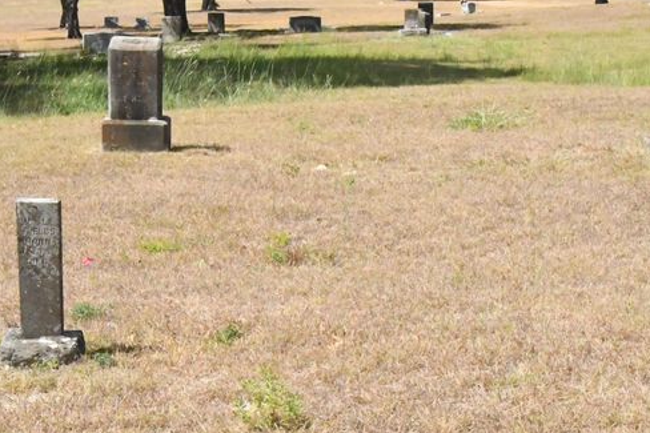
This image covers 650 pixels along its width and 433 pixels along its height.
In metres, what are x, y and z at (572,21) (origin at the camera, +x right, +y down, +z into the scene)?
(7.75, -6.09, 48.69)

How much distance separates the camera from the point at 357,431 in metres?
6.81

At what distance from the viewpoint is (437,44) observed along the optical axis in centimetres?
3690

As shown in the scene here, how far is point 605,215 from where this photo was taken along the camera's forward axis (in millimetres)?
12266

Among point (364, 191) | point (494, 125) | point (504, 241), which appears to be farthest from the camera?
point (494, 125)

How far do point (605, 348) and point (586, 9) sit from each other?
48834 mm

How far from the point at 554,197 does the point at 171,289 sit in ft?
14.2

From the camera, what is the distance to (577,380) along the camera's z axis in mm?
7628

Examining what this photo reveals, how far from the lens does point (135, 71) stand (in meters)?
16.5

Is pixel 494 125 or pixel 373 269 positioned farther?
pixel 494 125

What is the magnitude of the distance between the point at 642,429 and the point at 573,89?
16.0 meters

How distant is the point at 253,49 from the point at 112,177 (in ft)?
65.4

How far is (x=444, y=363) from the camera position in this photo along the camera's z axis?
7.95m

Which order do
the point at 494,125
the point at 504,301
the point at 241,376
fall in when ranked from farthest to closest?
the point at 494,125, the point at 504,301, the point at 241,376

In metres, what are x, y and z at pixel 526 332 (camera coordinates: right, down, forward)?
(1.12, 0.64, 8.54)

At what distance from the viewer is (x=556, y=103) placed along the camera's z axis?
20.4 metres

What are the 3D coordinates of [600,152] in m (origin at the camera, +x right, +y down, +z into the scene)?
(2.76, -0.64, 15.54)

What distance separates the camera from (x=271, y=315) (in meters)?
9.08

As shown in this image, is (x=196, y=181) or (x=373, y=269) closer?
(x=373, y=269)

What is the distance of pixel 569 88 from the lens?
22740mm

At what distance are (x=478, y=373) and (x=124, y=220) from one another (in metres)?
5.33

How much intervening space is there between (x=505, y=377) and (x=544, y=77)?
17.9 meters

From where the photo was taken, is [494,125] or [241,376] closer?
[241,376]
